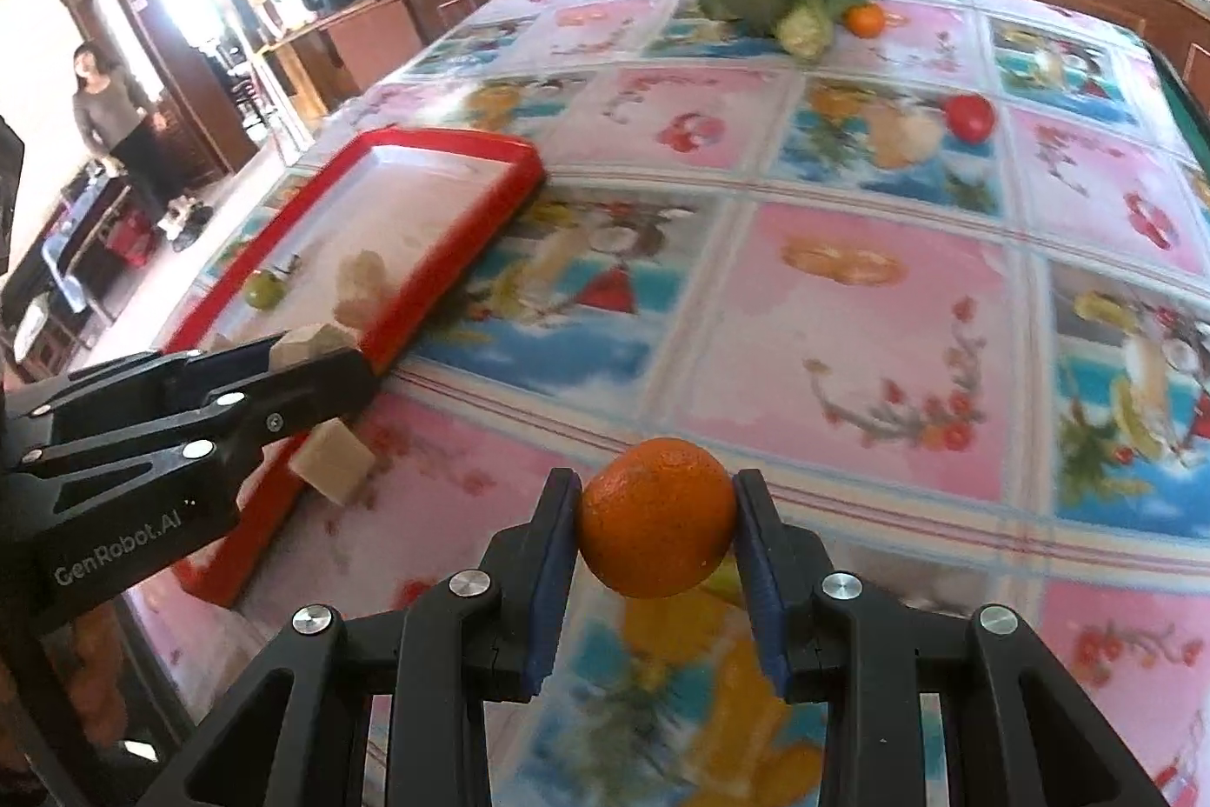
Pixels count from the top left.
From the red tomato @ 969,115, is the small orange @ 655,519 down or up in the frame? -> down
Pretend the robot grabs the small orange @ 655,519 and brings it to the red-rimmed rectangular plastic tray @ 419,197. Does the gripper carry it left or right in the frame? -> left
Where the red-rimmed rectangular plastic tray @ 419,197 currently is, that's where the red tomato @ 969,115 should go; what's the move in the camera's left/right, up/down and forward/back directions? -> left: 330 mm, down: 31 mm, forward: 81 mm
